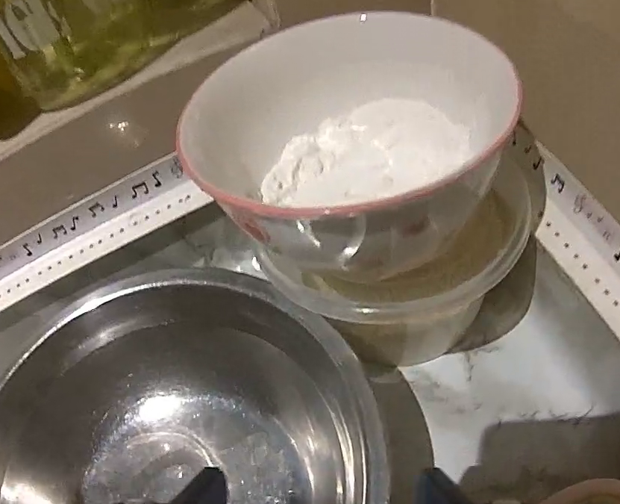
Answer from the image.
Of the two, the white bowl at (357, 140) and the spot at pixel (404, 196), which one is farther back? Answer in a sentence. Depth comparison of the white bowl at (357, 140) and the spot at pixel (404, 196): the farther is the white bowl at (357, 140).
For this image, determine the depth of the spot at pixel (250, 183). I need it in centimetres. Answer in a sentence. The camera sees the spot at pixel (250, 183) at a depth of 20.6 cm.
Camera-wise, the spot at pixel (600, 331) or the spot at pixel (600, 50), which is closer? Answer in a sentence. In the comparison between the spot at pixel (600, 331) and the spot at pixel (600, 50), the closer to the camera is the spot at pixel (600, 50).
